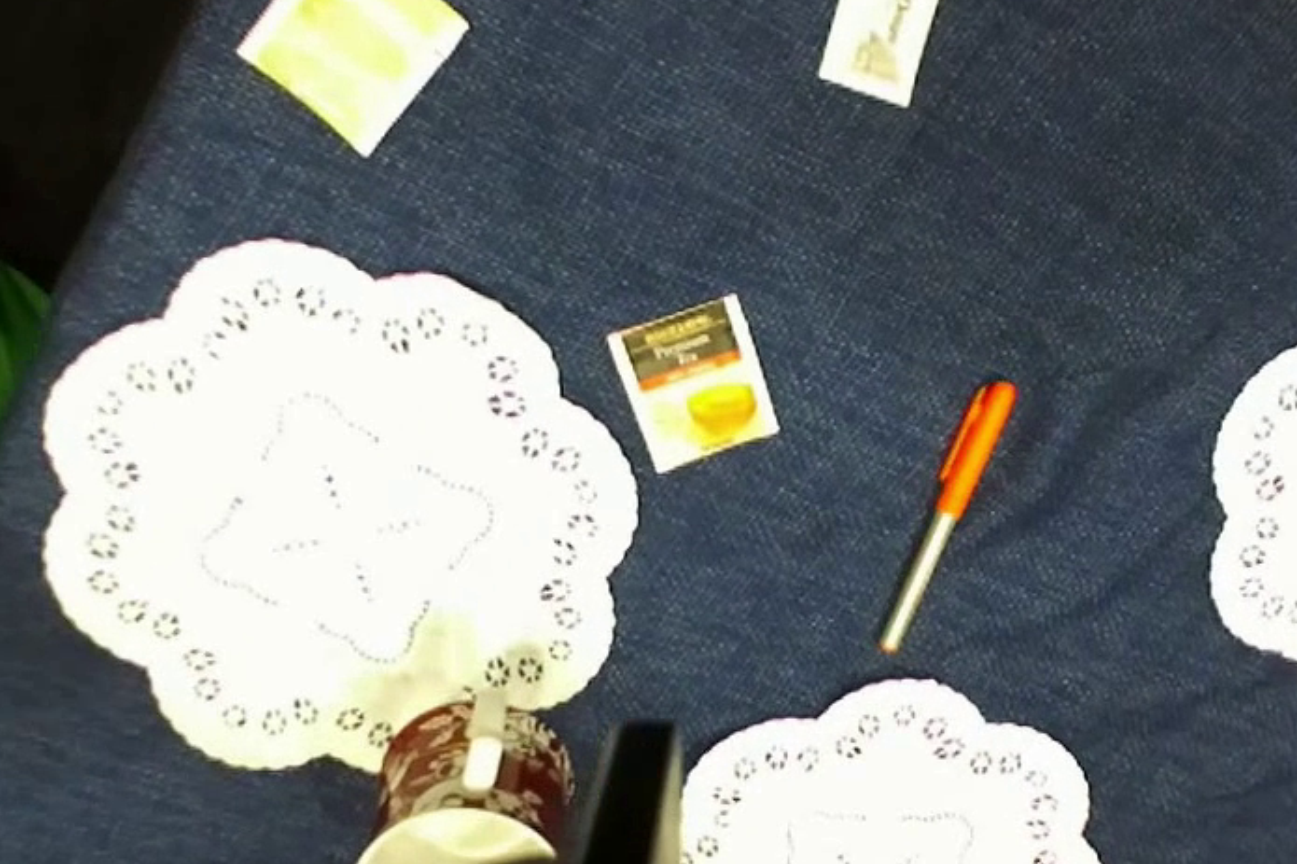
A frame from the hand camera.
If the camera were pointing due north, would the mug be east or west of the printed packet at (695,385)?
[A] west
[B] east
A
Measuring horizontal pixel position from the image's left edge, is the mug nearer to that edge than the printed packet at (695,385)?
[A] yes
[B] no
A
